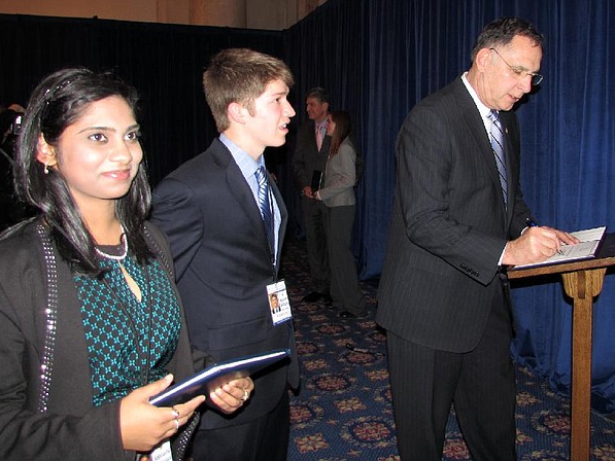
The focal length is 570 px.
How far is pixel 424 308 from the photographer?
2.08m

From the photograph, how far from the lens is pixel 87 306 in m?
1.13

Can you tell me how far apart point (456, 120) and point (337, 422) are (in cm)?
196

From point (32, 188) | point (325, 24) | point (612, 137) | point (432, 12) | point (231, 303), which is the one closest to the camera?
point (32, 188)

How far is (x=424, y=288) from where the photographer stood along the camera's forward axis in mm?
2081

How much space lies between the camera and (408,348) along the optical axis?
7.03 feet

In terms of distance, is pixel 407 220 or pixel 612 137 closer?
pixel 407 220

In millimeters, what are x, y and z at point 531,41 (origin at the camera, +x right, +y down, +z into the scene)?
(801, -677, 2066)

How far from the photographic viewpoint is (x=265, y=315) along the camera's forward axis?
5.75 feet

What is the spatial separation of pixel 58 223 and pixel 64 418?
1.26 feet

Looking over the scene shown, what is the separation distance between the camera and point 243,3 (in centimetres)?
1042

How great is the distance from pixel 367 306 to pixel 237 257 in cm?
393

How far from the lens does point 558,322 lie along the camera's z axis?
374 centimetres

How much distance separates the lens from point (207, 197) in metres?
1.65

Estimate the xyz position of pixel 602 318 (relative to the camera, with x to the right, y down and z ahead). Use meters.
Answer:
(1.70, 0.51, 3.33)

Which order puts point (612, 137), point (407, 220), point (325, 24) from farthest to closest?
point (325, 24)
point (612, 137)
point (407, 220)

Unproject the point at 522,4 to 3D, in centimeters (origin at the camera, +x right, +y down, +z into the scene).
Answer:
(144, -152, 387)

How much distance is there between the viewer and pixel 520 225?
94.8 inches

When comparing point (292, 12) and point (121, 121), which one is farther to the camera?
point (292, 12)

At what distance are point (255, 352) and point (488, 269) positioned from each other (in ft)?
2.68

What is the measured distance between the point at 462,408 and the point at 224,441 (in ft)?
3.43

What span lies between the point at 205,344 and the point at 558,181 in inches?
112

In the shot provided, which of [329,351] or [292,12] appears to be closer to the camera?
[329,351]
